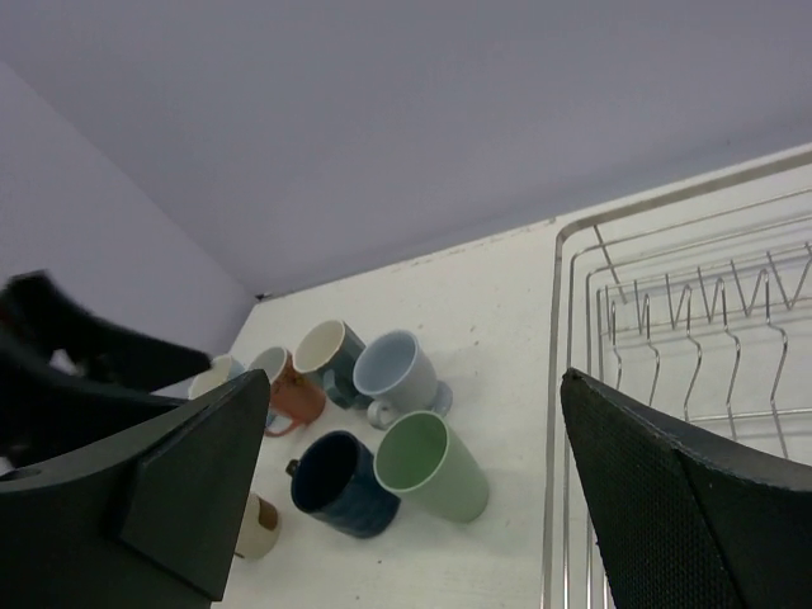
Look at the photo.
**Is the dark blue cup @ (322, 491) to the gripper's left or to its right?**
Going by the photo, left.

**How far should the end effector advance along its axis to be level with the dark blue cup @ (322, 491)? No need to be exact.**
0.11 m from the fingertips.

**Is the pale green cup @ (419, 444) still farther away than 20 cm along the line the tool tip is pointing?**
nope

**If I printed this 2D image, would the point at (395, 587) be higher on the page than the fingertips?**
Nope.

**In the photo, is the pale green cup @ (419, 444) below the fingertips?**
Yep.

